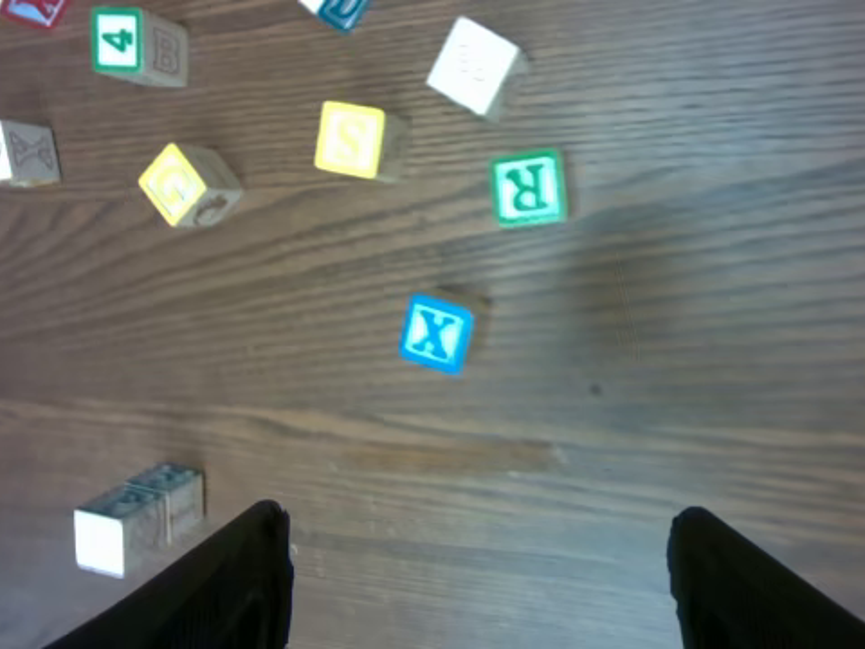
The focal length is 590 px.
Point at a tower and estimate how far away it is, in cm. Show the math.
Location: (139, 514)
Edge pixels: (119, 486), (159, 550)
Apparent size = √((159 - 119)² + (550 - 486)²) = 75 px
Real size ≈ 4.1 cm
Depth = focal length · real size / apparent size = 590 · 4.1 / 75 = 32.3 cm
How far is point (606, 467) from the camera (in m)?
0.285
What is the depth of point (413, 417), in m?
0.306
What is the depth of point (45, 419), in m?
0.369
